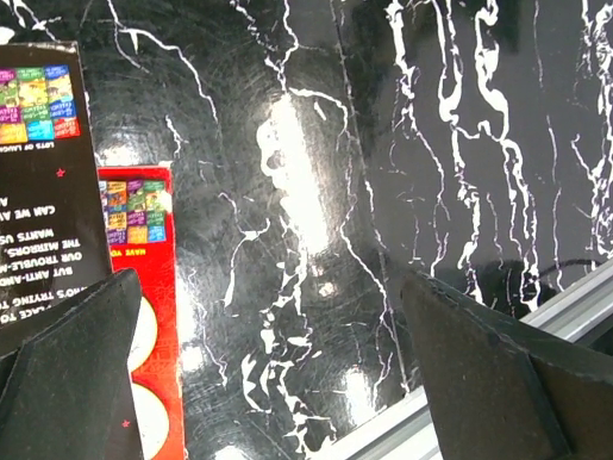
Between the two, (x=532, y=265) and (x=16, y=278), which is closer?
(x=16, y=278)

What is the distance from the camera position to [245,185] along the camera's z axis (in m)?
0.238

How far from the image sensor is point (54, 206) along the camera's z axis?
0.159 m

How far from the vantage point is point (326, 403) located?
0.286m

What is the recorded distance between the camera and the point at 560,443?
0.240ft

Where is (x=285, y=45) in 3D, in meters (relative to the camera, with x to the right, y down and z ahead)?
(-0.011, -0.095, 0.238)

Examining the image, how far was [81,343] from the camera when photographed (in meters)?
0.098

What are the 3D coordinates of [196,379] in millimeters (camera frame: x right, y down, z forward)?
(-57, 78, 240)

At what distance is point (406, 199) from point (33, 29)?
218 millimetres

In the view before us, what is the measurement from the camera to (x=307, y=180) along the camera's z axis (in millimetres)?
256

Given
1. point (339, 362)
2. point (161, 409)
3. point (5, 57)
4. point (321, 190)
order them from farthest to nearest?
point (339, 362), point (321, 190), point (161, 409), point (5, 57)

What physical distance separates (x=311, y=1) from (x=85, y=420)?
0.222m

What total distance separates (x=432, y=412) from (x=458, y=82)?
239 millimetres

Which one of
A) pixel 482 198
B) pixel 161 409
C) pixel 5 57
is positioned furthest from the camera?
pixel 482 198

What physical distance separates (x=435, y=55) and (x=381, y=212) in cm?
10.4

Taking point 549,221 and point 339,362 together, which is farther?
point 549,221

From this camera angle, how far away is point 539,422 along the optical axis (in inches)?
3.06

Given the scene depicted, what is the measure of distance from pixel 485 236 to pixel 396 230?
83mm

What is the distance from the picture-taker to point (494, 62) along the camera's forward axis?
1.046 ft

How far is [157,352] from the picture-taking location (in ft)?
0.668

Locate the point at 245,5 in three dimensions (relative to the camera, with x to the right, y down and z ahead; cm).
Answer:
(-3.0, -11.1, 22.4)

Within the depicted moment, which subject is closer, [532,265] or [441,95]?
[441,95]
